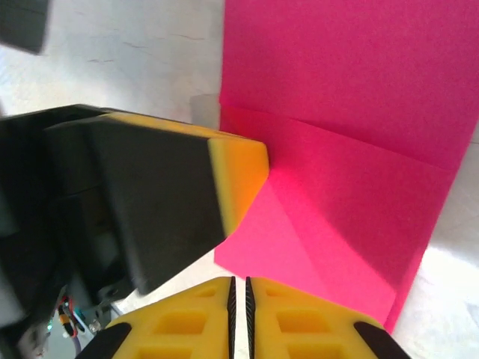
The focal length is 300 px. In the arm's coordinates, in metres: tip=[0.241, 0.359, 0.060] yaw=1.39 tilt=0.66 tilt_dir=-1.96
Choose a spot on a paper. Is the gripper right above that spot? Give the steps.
Paper: at (344, 90)
Spot straight below the gripper: (307, 231)
Offset right in the picture ~ 0.011 m
Offset up in the picture ~ 0.059 m
Picture right, in the arm's axes = (cos(yaw), sin(yaw)) = (cos(1.39), sin(1.39)) = (0.180, 0.984)
Picture up, in the arm's axes = (-sin(yaw), cos(yaw)) = (-0.984, 0.180)
Move = offset right * picture right + offset up * picture up = 0.011 * (0.180, 0.984) + 0.059 * (-0.984, 0.180) = (-0.056, 0.021) m
Target = tip + move = (0.241, 0.359) + (-0.056, 0.021) = (0.185, 0.380) m
Length of the move = sqrt((-0.056)**2 + 0.021**2) = 0.060 m
Lined up (within 0.02 m)? 0.060 >= 0.02, so no
